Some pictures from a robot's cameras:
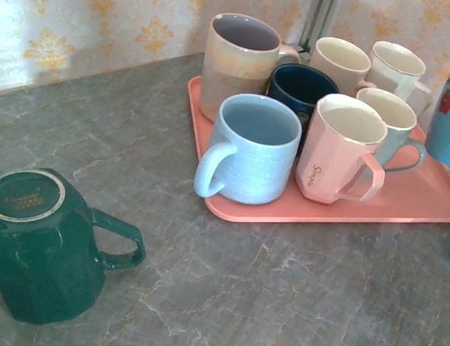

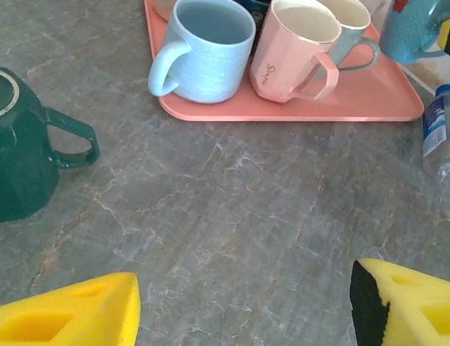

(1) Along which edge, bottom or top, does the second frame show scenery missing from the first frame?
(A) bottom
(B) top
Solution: A
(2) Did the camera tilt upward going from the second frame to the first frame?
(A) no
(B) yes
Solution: B
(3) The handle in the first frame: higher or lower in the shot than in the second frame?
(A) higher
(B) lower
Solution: B
